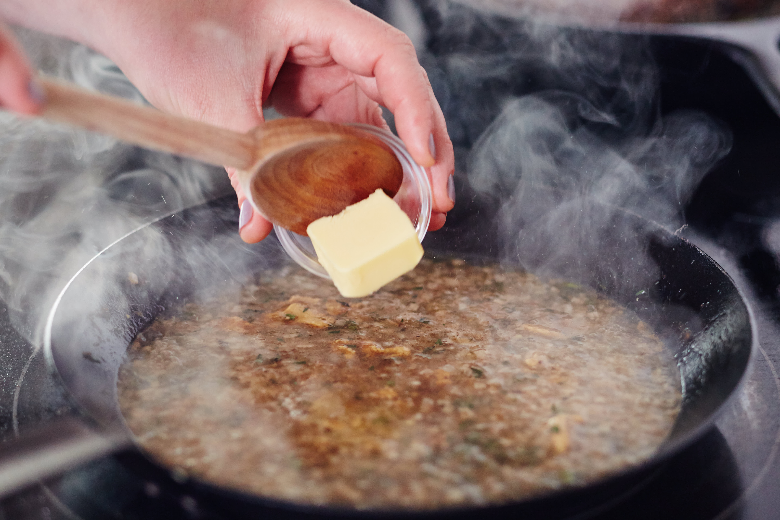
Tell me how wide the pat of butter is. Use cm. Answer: Somewhere near 3.9 cm.
